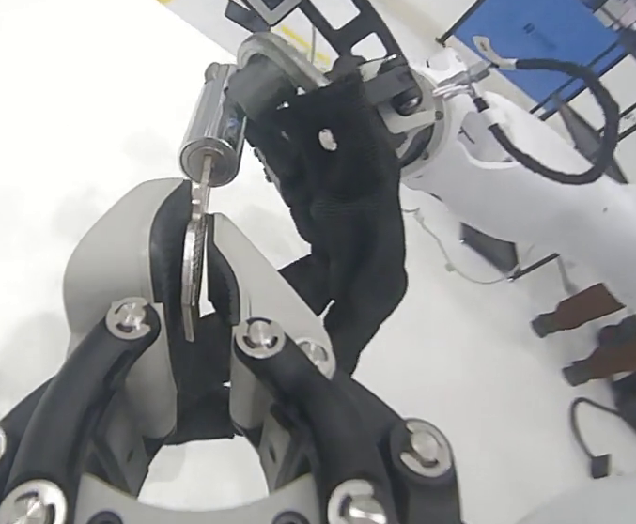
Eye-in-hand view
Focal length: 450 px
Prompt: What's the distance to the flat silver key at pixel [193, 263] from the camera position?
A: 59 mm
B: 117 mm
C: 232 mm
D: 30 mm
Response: B

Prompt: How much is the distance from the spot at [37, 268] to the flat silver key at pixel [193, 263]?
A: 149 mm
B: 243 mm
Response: B

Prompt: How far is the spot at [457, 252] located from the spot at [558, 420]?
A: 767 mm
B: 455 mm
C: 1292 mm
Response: A

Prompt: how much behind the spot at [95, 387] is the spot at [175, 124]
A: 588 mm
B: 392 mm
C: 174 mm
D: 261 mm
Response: B

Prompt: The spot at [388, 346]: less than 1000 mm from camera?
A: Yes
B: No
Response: B

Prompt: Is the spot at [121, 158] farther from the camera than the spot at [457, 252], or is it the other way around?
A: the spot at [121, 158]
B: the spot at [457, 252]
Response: B

